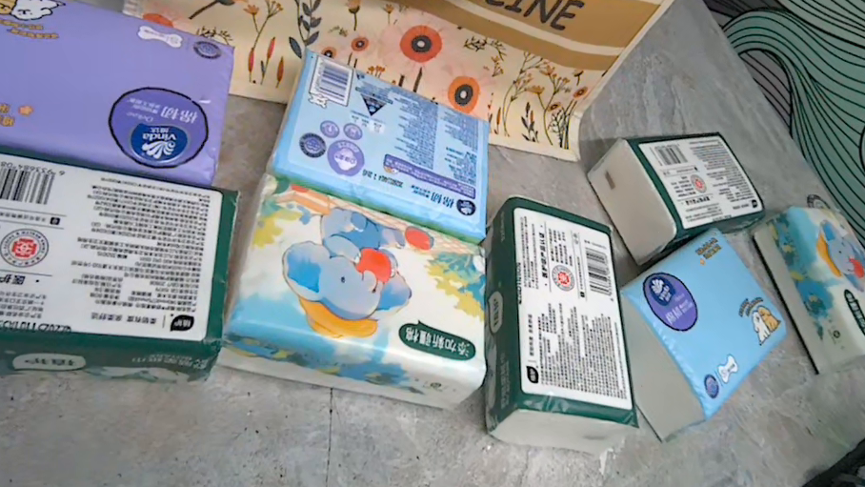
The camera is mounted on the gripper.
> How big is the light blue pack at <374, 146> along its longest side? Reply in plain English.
Tip to tip, the light blue pack at <374, 146> measures about 5.2 inches.
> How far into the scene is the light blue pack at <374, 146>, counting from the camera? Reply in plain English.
Along the camera's viewing axis, the light blue pack at <374, 146> is 15.7 inches out.
